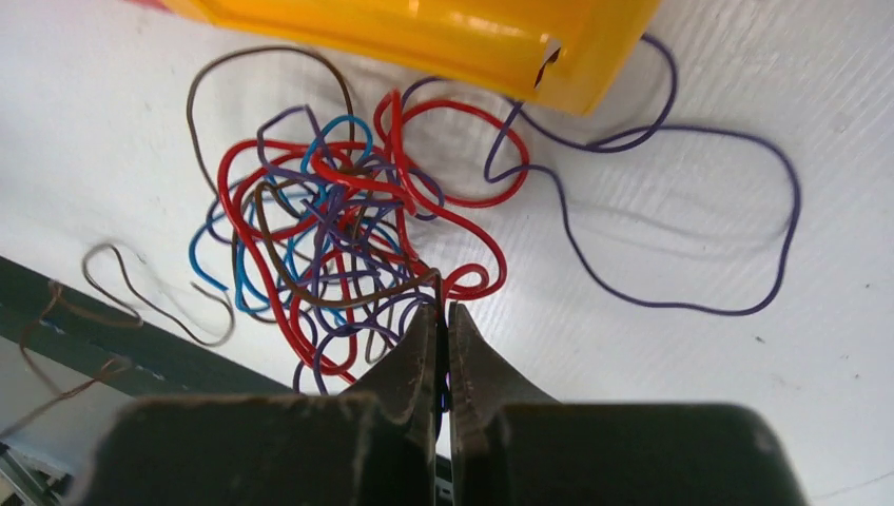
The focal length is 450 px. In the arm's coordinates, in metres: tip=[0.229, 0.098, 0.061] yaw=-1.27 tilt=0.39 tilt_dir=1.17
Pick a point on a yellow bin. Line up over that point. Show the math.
Yellow bin: pixel (422, 32)
Spot straight below the gripper: (474, 233)
Gap right in the picture ≈ -0.005 m
Gap up in the picture ≈ 0.082 m
Picture right, in the arm's axes = (cos(yaw), sin(yaw)) = (cos(-1.27), sin(-1.27)) = (0.296, -0.955)
Picture up, in the arm's axes = (-sin(yaw), cos(yaw)) = (0.955, 0.296)
Move = gap right × picture right + gap up × picture up = -0.005 × (0.296, -0.955) + 0.082 × (0.955, 0.296) = (0.077, 0.029) m
Target = tip + move = (0.229, 0.098) + (0.077, 0.029) = (0.306, 0.127) m
Distance to move = √(0.077² + 0.029²) = 0.082 m
Lined up before the move (within 0.02 m)? 0.082 ≥ 0.02, so no
